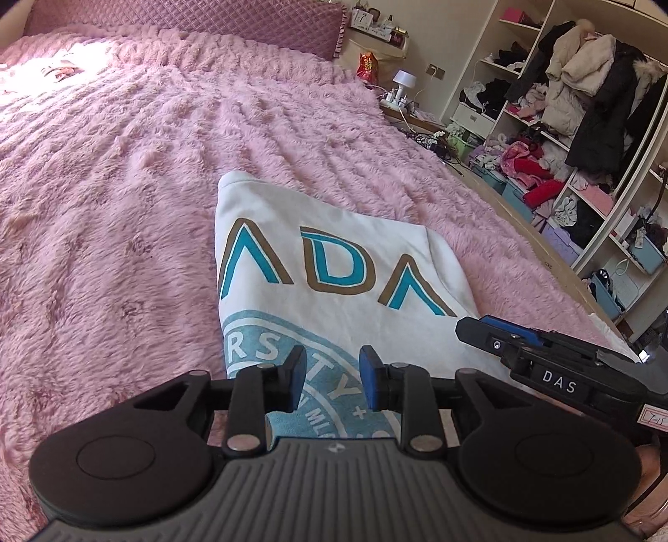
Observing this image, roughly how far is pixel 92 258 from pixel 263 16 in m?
1.761

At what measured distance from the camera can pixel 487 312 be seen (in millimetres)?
333

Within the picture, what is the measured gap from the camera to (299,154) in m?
0.488

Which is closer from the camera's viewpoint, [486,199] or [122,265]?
[122,265]

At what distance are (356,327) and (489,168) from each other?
7.192 ft

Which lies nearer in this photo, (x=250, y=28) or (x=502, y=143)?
(x=250, y=28)

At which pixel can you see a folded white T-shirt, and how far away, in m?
(330, 267), 0.265 m

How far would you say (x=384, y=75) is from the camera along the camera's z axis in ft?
5.296

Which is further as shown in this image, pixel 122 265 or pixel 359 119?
pixel 359 119

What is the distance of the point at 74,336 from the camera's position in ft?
0.508

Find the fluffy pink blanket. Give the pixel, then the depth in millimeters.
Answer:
[125, 188], 281 millimeters

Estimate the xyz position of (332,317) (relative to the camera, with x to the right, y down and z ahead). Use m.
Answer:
(-0.002, 0.028, 0.226)

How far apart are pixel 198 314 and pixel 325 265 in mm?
112

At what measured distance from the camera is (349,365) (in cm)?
19.4

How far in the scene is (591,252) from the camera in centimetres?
132.8

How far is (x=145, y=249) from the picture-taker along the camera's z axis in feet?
0.770

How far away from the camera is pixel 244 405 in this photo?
0.247 feet

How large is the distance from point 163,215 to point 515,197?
82.92 inches

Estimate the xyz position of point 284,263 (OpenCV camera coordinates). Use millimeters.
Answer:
(-40, -12, 245)
